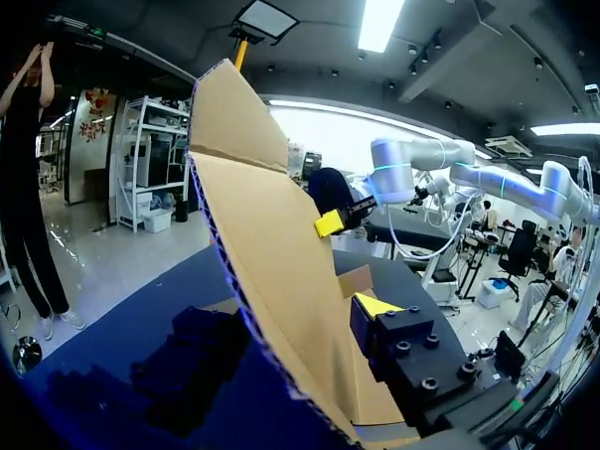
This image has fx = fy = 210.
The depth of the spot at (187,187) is 3.22 m.
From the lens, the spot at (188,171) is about 3.17 m away.
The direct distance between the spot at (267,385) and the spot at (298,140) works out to 4.78 m.
